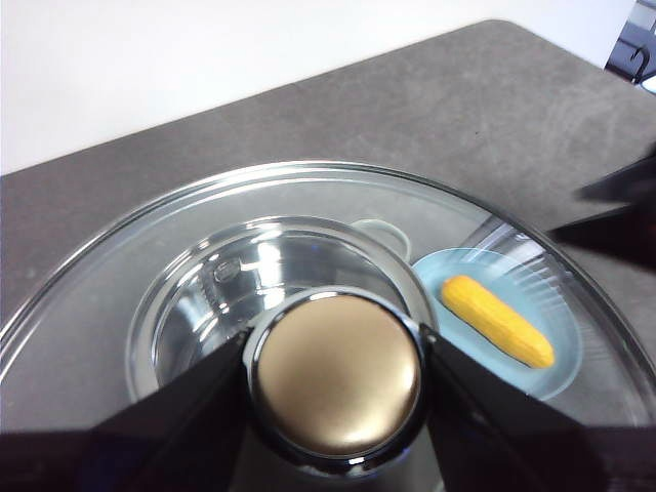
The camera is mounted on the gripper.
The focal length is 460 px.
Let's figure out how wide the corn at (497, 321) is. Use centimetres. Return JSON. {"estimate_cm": 4.4}
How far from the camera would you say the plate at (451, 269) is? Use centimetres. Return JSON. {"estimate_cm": 56.9}
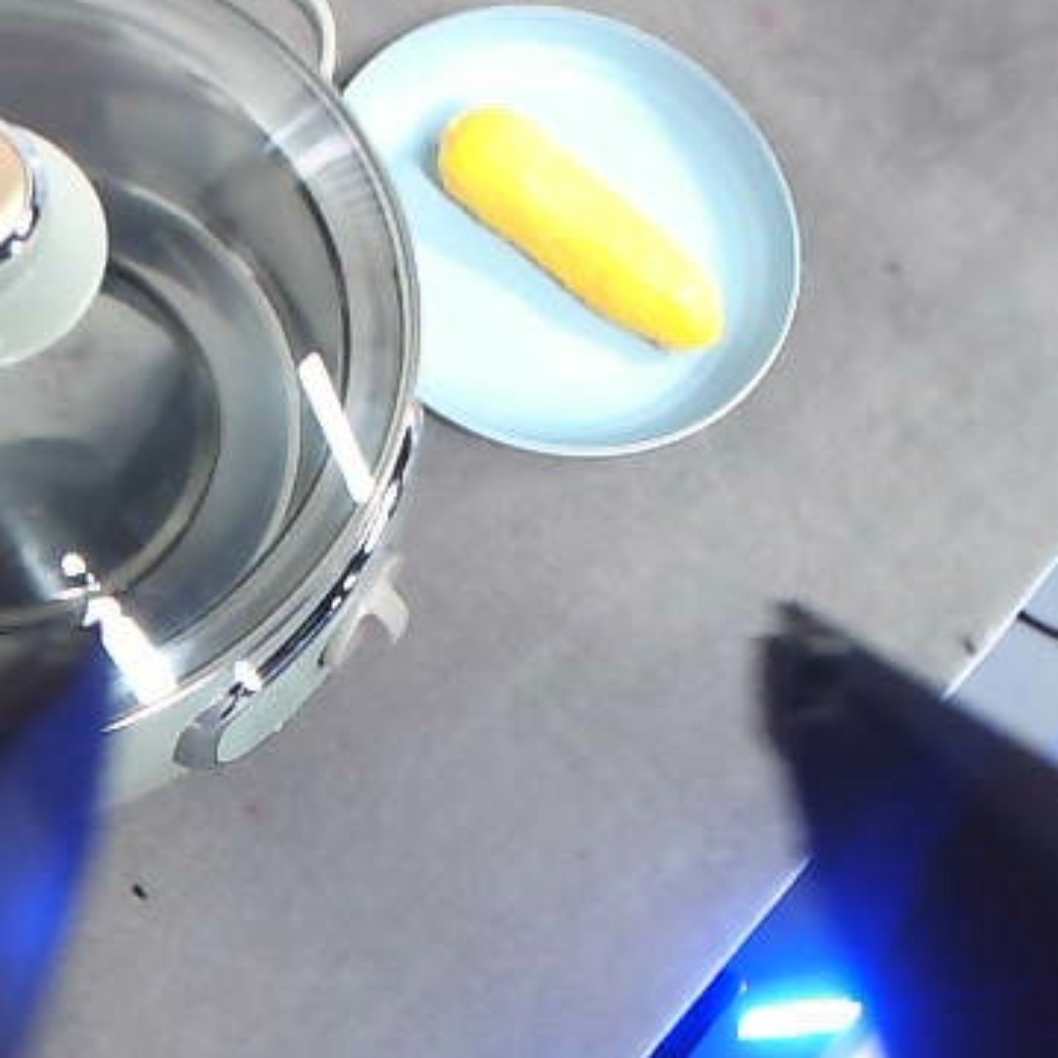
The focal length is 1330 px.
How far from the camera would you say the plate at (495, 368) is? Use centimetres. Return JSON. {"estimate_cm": 51.8}
